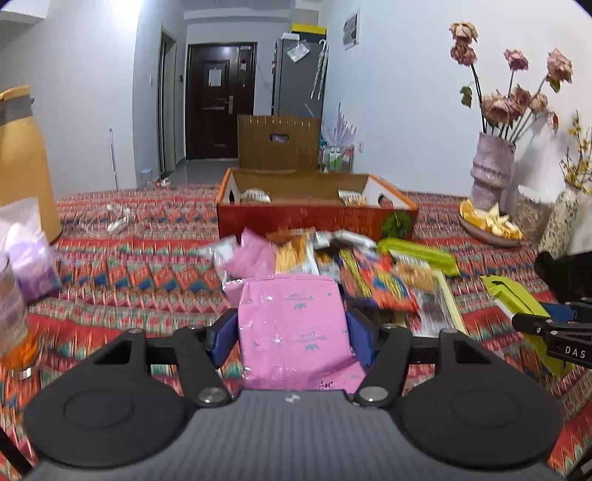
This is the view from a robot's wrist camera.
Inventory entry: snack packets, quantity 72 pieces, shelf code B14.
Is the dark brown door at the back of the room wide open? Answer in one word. No
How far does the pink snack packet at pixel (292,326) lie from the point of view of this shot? Approximately 13 centimetres.
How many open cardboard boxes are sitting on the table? There is one open cardboard box on the table.
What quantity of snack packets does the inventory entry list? The entry lists 72 pieces.
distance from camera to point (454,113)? Approximately 93 centimetres.
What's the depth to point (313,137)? 124 centimetres or so.
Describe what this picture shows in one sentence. A black gripper holds a pink package above a table with a colorful patterned cloth, where an open box, a pile of assorted packets and vases of flowers sit in a white-walled room.
